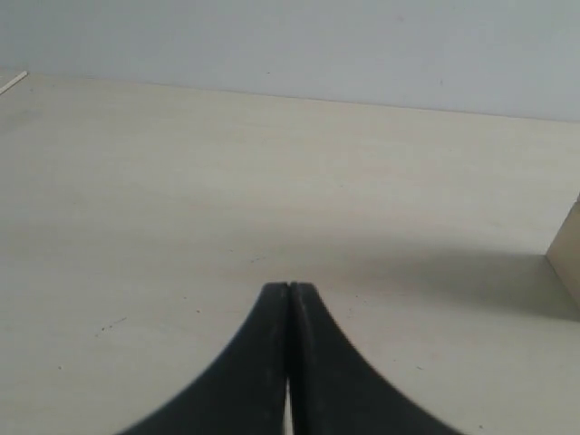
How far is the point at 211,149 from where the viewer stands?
519 mm

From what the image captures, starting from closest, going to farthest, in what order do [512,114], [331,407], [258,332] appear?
[331,407] < [258,332] < [512,114]

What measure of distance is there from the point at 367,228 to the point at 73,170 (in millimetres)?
304

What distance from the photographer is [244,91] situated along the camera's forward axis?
66.2cm

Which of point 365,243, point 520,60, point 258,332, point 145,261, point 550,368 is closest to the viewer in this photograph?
point 258,332

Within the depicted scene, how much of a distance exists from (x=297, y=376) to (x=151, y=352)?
240mm

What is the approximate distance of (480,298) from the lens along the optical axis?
1.200 feet

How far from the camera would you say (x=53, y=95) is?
0.60 metres

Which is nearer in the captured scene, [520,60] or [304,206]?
[304,206]

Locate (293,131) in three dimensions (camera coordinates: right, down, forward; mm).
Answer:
(6, -84, 575)

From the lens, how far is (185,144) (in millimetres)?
526

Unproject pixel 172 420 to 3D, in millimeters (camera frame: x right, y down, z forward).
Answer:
(-15, 30, 60)

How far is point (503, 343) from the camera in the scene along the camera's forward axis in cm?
33.0

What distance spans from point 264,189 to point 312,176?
6.1 cm

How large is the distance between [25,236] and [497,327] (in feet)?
1.27

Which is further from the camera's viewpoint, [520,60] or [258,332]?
[520,60]

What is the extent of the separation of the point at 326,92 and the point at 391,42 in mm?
112

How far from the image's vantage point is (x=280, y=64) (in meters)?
0.64

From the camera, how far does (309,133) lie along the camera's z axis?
0.57m

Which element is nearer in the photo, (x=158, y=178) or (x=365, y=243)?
(x=365, y=243)

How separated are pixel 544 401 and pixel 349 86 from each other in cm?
47.1

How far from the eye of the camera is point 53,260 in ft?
1.18

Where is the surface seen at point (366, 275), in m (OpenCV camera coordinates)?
(0.066, 0.066, 0.375)
